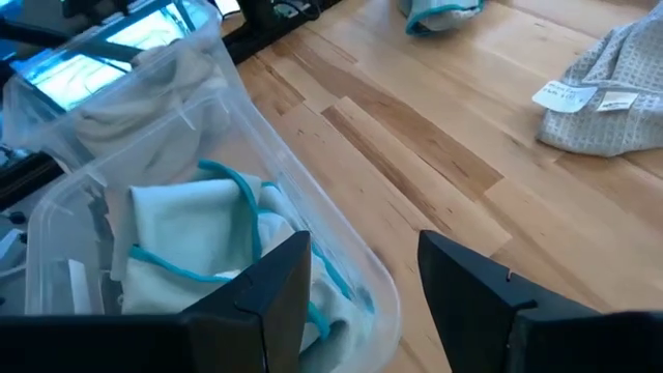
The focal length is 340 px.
1. To set a sponge in the opposite half of the image from the part of the light grey waffle-weave microfiber towel at column 620, row 66, should the robot put it in the right or left half? Format: JSON
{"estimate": "left"}
2. If the photo were rotated 180 degrees, which side would the white tag at column 565, row 98 end up on, right or left? Format: JSON
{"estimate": "left"}
